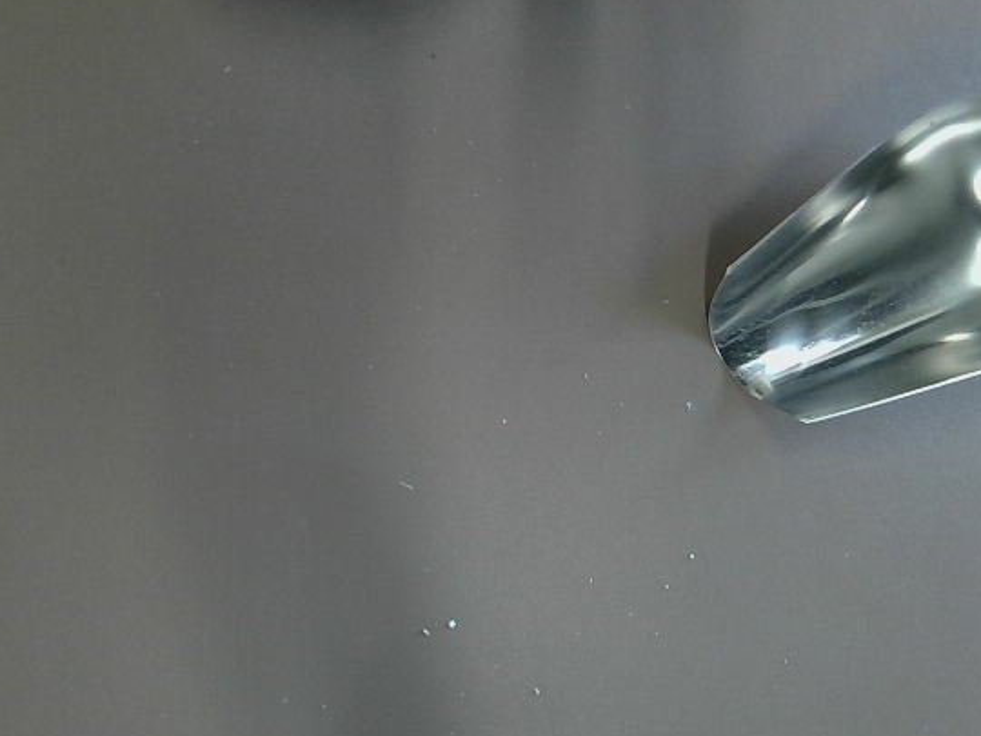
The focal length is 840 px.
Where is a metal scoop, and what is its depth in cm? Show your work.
Location: (945, 260)
Edge pixels: (867, 157), (975, 373)
Apparent span = sqrt((975 - 867)**2 + (373 - 157)**2) = 241 px
Actual span ~ 9.0 cm
Depth = focal length * actual span / apparent span = 840 * 9.0 / 241 = 31.4 cm
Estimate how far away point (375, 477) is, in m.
0.336
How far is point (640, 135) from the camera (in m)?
0.329
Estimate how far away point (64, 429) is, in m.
0.328
